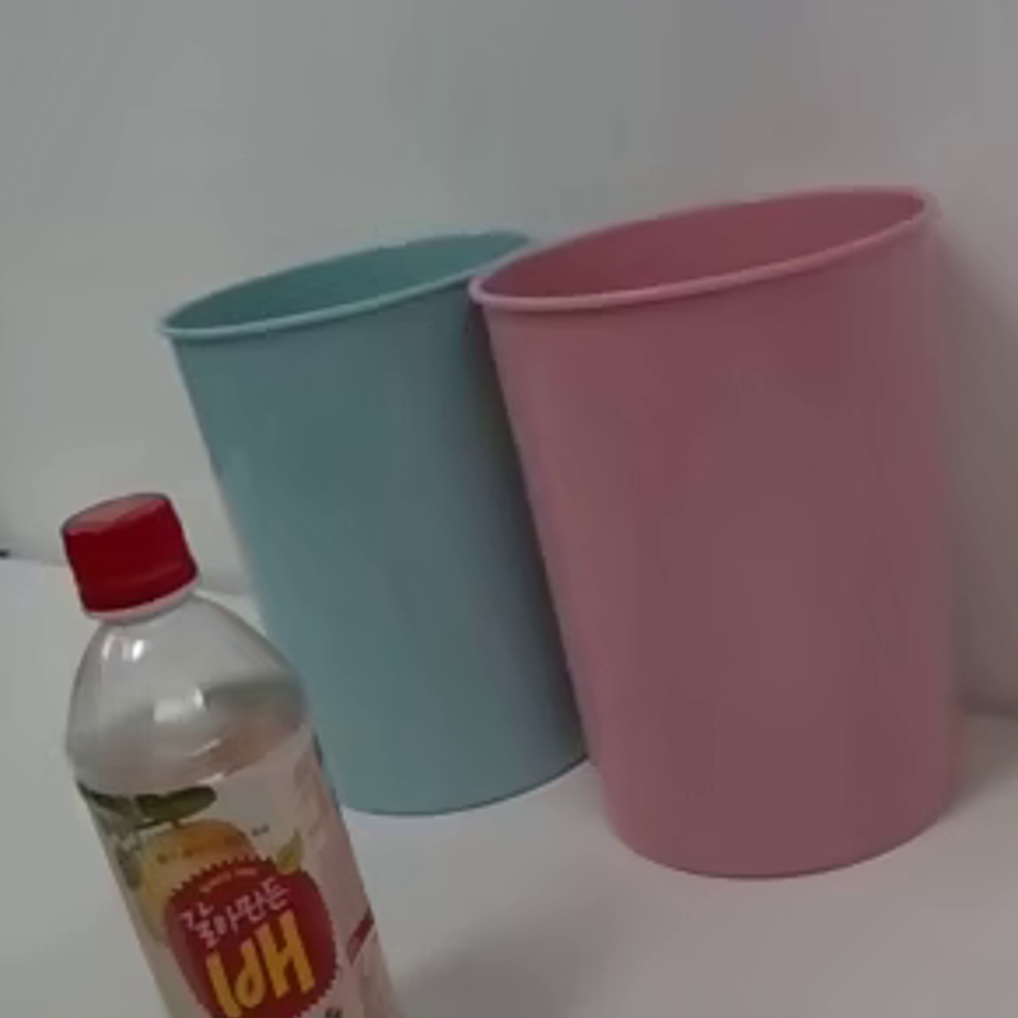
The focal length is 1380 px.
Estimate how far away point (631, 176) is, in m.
0.586
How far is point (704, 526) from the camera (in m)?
0.450
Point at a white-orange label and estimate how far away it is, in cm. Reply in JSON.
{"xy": [267, 949], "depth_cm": 38.9}
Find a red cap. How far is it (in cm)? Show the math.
Location: (131, 550)
Edge pixels: (71, 573), (183, 535)
Size in the image = √((183 - 71)² + (573 - 535)²) = 118 px
Actual size ≈ 3.0 cm
Distance from the camera = focal length × actual size / size in the image = 1380 × 3.0 / 118 = 35.1 cm
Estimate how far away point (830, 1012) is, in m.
0.440
